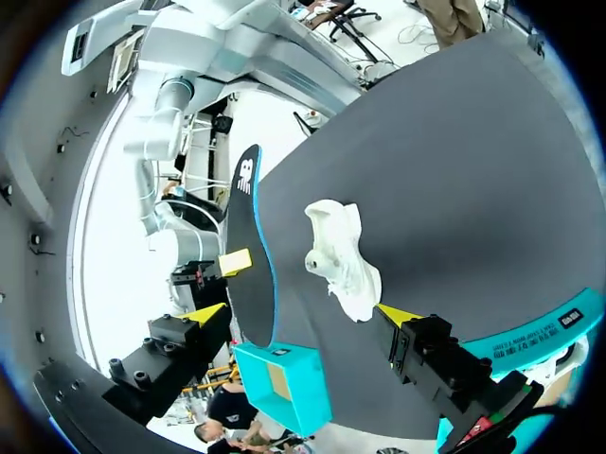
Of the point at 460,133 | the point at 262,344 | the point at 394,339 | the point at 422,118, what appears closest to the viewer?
the point at 394,339

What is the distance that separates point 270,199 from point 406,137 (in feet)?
1.72

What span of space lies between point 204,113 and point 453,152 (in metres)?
4.56

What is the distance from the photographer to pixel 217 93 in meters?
0.53

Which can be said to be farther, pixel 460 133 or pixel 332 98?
pixel 332 98

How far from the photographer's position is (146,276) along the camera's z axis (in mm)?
2255

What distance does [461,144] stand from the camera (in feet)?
0.91

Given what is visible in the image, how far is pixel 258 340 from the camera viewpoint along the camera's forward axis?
208 millimetres

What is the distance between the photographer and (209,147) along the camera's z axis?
3.63 metres

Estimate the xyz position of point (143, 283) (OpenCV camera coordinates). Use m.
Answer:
(-2.321, 0.756, 2.195)

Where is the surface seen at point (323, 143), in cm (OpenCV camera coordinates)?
(6.6, -26.7, 55.9)

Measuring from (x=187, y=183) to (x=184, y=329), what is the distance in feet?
11.83

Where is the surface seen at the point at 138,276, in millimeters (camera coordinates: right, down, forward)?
(-2392, 659, 2169)

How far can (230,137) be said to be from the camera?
316.0cm

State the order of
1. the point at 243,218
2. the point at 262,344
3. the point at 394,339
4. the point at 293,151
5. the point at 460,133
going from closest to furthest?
the point at 394,339 → the point at 262,344 → the point at 243,218 → the point at 460,133 → the point at 293,151

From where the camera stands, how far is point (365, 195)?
456mm

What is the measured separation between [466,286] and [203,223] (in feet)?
7.84

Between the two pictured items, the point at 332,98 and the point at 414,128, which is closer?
the point at 414,128

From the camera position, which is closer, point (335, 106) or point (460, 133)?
point (460, 133)

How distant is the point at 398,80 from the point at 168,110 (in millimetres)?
615

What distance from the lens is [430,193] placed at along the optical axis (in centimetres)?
34.0

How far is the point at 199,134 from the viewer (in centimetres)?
350.5

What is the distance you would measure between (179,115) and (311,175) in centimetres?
42.8
